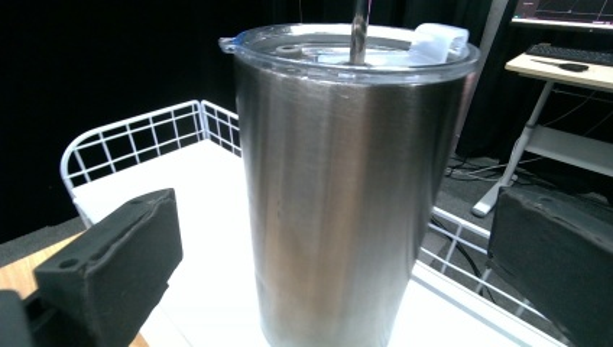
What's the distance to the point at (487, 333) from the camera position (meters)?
0.212 meters
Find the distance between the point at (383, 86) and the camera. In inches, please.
3.7 inches
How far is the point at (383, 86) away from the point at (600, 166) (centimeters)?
171.6 centimeters
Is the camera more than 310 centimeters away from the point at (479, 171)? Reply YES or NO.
NO
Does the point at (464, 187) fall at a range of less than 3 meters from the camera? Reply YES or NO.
YES
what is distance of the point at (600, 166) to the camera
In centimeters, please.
130.9 centimeters
